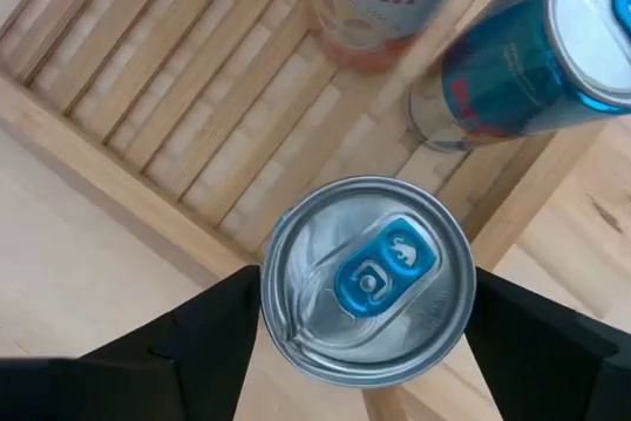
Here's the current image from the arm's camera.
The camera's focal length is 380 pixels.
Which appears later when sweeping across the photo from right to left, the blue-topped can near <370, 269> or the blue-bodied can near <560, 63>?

the blue-topped can

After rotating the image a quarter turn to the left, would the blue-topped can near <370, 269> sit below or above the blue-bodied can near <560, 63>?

below

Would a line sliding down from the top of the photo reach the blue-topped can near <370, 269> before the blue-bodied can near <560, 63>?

no

